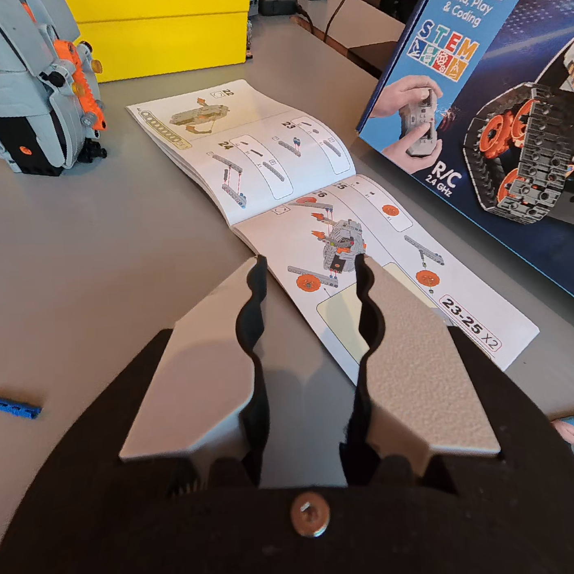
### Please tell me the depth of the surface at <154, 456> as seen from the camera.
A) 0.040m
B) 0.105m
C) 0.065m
C

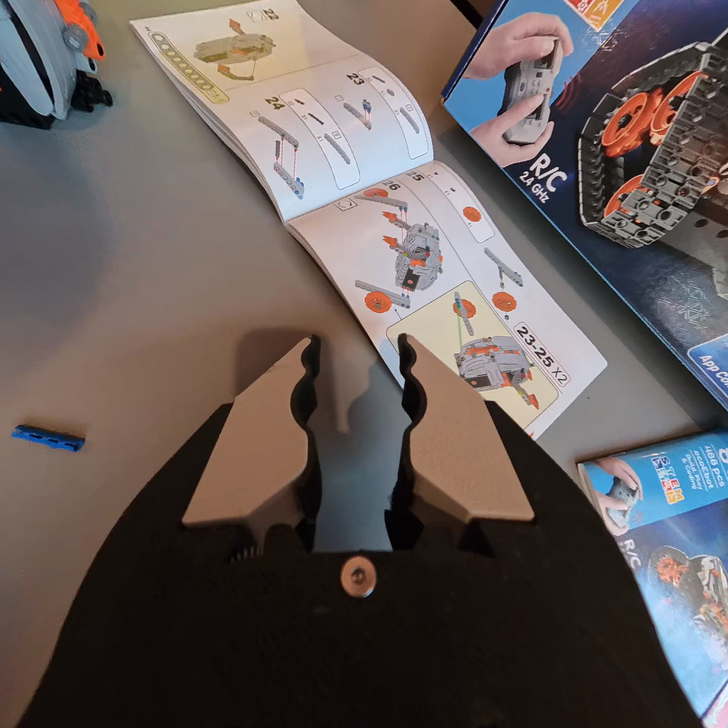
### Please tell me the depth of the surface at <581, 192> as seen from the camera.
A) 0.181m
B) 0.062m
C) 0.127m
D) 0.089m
A

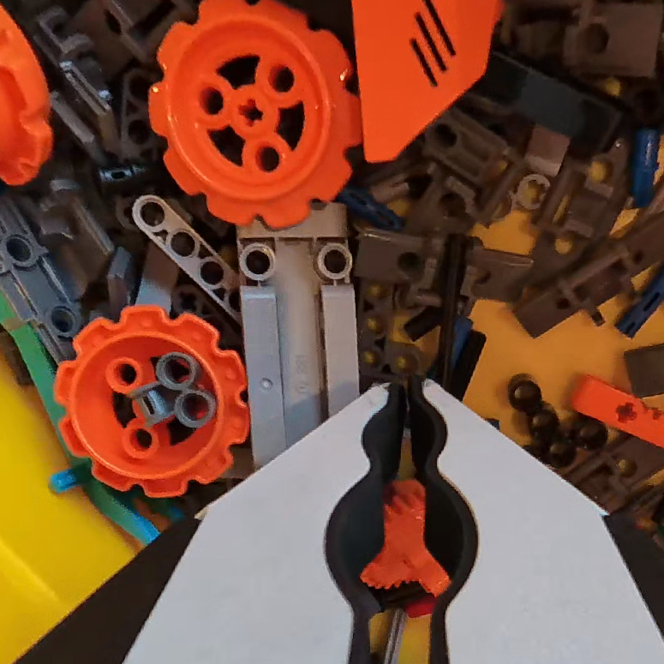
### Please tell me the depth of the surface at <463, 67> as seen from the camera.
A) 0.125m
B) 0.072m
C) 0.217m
A

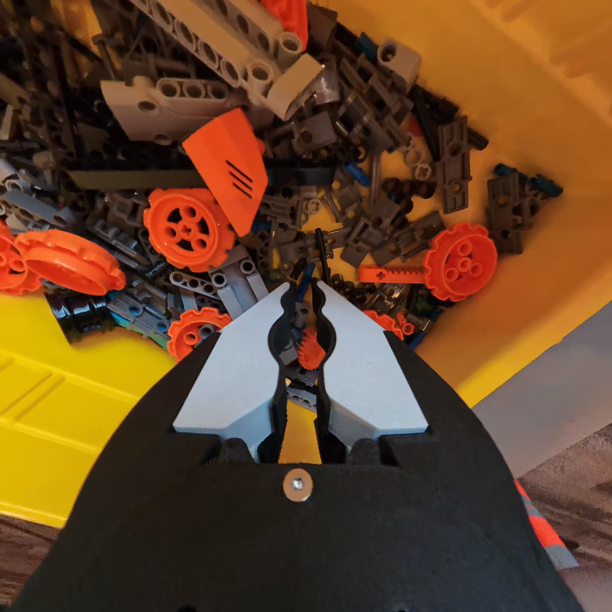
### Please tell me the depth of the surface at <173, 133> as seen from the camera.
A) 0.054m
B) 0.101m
B

